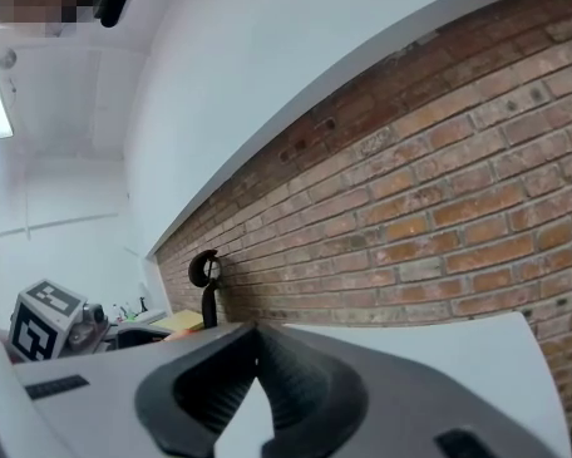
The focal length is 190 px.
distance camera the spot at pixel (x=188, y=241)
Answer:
1236mm or so.
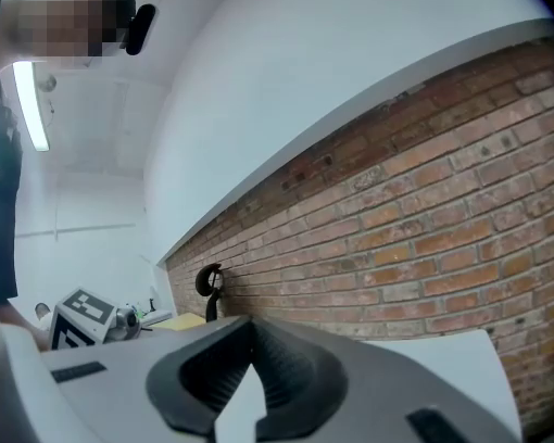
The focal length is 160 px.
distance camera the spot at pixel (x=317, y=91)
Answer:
399mm or so.
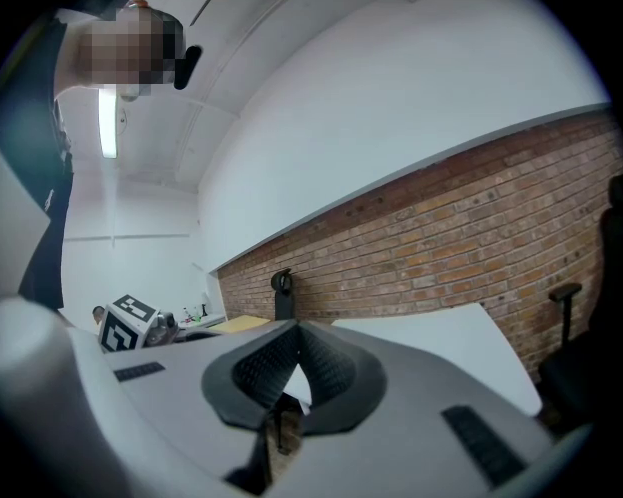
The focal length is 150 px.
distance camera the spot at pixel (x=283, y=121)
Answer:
922mm or so.
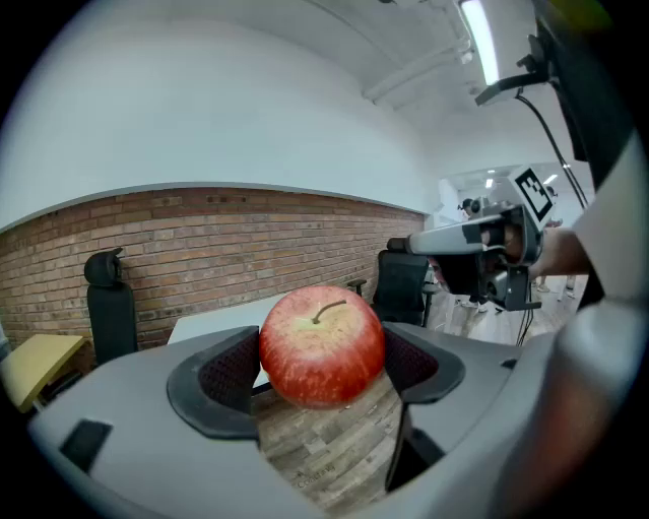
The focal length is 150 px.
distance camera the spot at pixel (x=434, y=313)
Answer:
1781mm or so.
